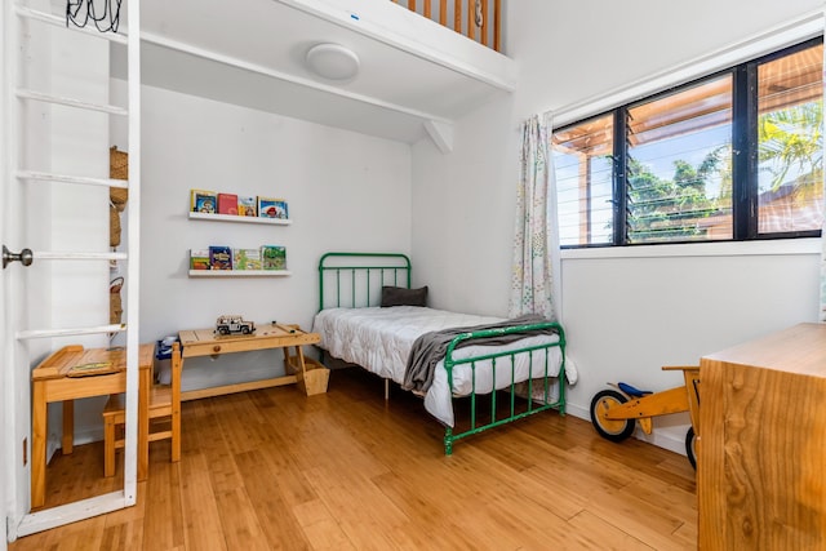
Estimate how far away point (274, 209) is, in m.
3.420
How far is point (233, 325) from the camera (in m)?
2.906
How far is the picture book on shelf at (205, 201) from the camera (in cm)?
312.3
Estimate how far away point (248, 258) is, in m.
3.295
